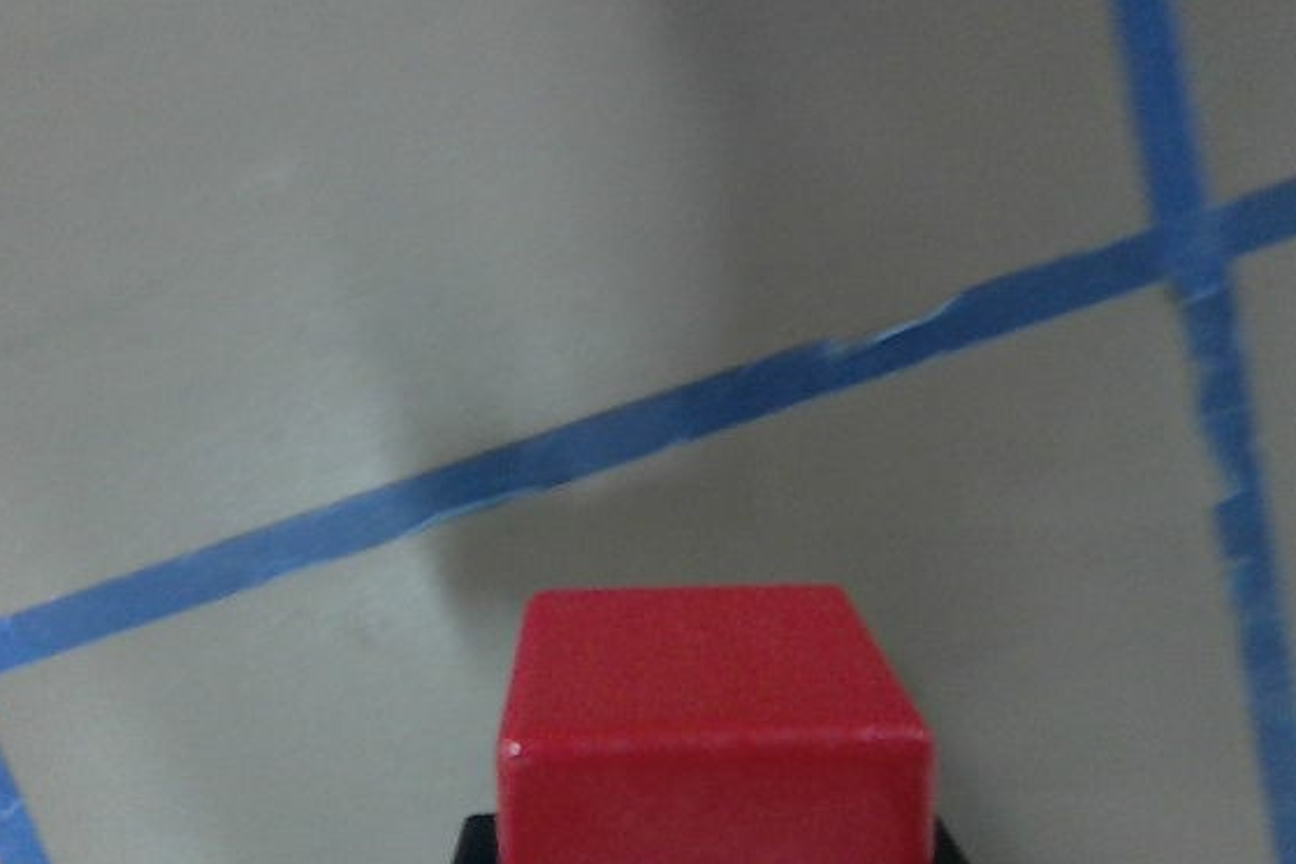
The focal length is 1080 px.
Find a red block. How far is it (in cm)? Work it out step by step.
Location: (717, 751)
Opposite edges: (499, 810), (930, 810)
Apparent size = 930 - 499 = 431 px
Physical size ~ 5.2 cm
Distance = focal length * physical size / apparent size = 1080 * 5.2 / 431 = 13.0 cm
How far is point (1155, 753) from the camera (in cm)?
20.7
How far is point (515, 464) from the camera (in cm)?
19.6
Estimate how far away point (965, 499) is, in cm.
19.6
